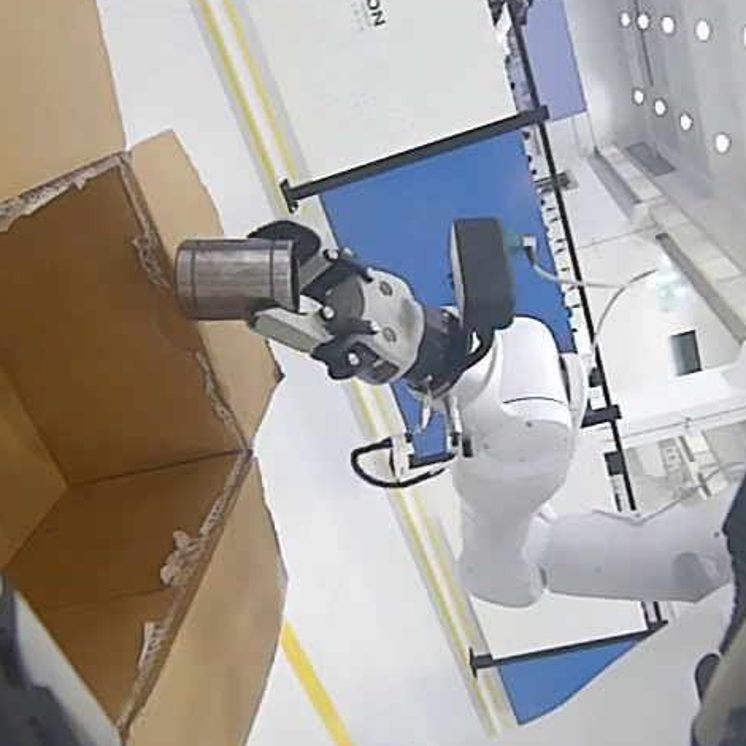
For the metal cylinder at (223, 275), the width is 4.9 cm.
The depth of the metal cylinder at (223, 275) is 47.2 cm.
